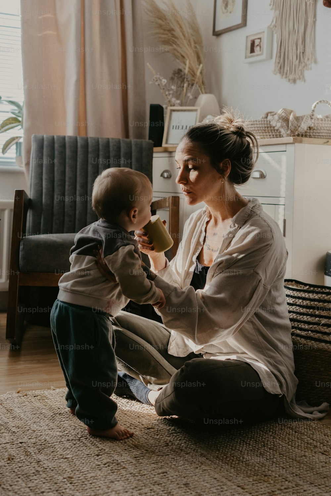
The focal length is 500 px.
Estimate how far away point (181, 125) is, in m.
2.957
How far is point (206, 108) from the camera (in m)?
2.992
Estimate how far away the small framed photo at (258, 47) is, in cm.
274.0
